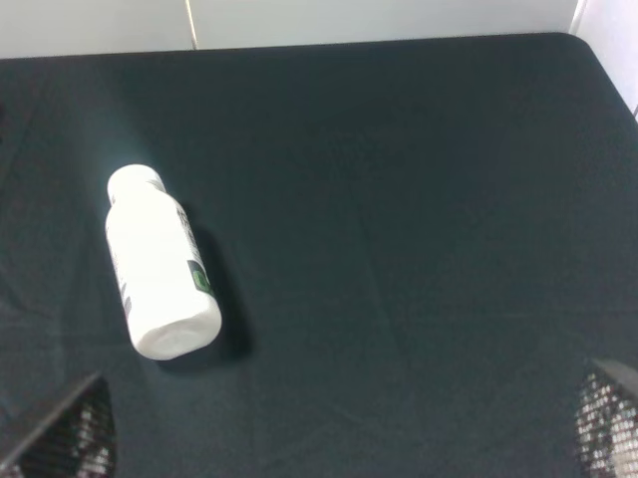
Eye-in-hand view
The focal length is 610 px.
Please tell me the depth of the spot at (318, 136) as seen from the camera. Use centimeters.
I'd say 55.8 centimeters.
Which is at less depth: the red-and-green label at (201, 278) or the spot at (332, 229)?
Looks like the red-and-green label at (201, 278).
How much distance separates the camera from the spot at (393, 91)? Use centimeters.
Looks like 60.6 centimeters.
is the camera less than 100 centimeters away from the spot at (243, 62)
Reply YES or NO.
YES
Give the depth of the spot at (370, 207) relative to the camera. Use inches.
Maybe 19.6 inches.
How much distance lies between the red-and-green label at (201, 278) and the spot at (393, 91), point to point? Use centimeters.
About 30.7 centimeters apart.
